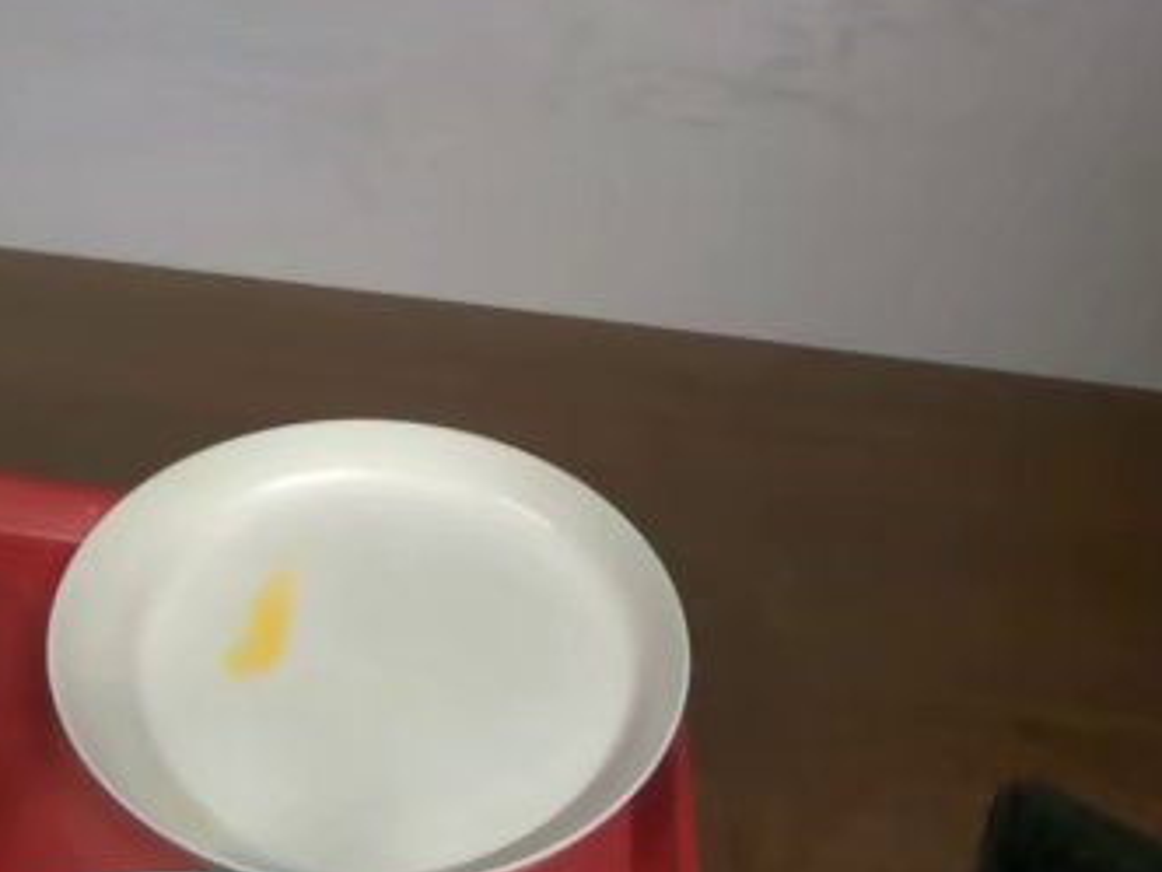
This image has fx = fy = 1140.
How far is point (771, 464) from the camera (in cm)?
50.5
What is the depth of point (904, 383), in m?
0.594
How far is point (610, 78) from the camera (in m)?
0.566
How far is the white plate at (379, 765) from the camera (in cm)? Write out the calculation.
True span ~ 18.6 cm
Opposite edges: (50, 658), (687, 658)
Apparent span = 687 - 50 = 637 px
Depth = focal length * true span / apparent span = 1140 * 18.6 / 637 = 33.3 cm
